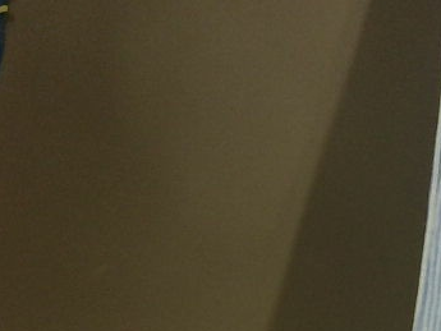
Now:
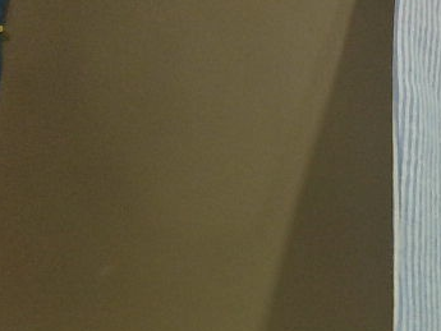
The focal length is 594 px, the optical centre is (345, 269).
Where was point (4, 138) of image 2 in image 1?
[1, 124]
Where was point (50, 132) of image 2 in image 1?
[50, 120]
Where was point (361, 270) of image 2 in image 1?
[368, 285]
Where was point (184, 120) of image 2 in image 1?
[192, 116]
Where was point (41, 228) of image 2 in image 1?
[34, 220]
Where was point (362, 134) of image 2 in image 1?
[378, 142]
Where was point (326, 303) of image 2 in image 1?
[330, 318]
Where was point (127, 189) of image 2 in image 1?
[127, 185]
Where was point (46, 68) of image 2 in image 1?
[50, 52]
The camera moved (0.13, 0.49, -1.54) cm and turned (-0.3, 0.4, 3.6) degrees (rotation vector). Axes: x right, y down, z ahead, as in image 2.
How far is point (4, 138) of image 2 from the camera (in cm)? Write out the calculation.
Same point in image 1: (1, 124)
Lens distortion: small
Without the rotation = (1, 124) rotated by (0.3, -0.4, -3.6) degrees = (-14, 142)
Parallax in x = -14 - 4 = -18 px
Pixels from centre = -14 - 345 = -359 px
Depth = (focal length × move right - pixels from centre × move ahead) / parallax = (594 × 0.13 - (-359) × (-1.54)) / (-18) = (77.22 - 552.86) / (-18) = -475.64 / (-18) = 26.4 cm
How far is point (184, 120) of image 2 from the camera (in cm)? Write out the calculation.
Same point in image 1: (192, 116)
Lens distortion: small
Without the rotation = (192, 116) rotated by (0.3, -0.4, -3.6) degrees = (178, 122)
Parallax in x = 178 - 184 = -6 px, too small to triangulate
Estimated depth ≈ 26.9 cm
